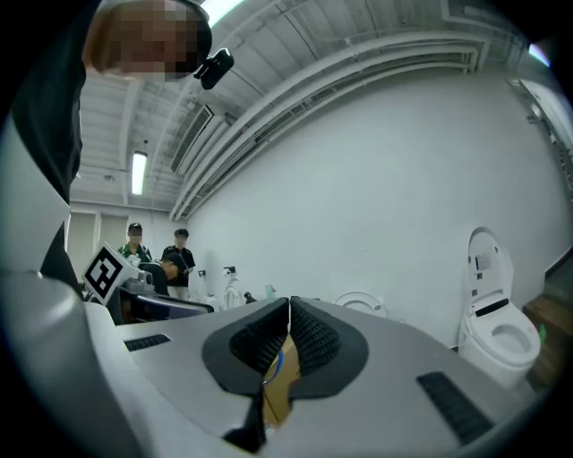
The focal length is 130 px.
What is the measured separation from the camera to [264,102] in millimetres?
1139

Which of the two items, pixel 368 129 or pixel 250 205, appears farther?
pixel 250 205

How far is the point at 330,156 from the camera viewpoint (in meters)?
1.214

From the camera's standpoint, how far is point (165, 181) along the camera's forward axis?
7.760ft

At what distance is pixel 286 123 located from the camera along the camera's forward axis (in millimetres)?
1499

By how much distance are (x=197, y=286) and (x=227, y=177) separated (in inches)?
115.14

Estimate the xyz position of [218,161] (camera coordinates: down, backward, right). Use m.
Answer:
(-1.035, -1.878, -1.049)

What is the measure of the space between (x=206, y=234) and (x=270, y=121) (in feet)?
8.524

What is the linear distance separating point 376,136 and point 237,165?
6.458 feet

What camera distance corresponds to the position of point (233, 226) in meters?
2.139

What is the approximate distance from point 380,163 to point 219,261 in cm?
275.9

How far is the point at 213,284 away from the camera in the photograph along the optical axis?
2.497 m

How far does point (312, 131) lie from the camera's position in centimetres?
135.2

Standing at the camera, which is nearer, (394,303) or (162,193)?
(394,303)

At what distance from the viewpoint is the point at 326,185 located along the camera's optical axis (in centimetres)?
123.1

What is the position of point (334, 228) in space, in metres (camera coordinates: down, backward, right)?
(0.011, -1.164, 0.430)

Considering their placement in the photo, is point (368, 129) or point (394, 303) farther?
point (368, 129)

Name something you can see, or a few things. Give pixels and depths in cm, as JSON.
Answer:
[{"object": "seat", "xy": [360, 303], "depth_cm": 78.3}]
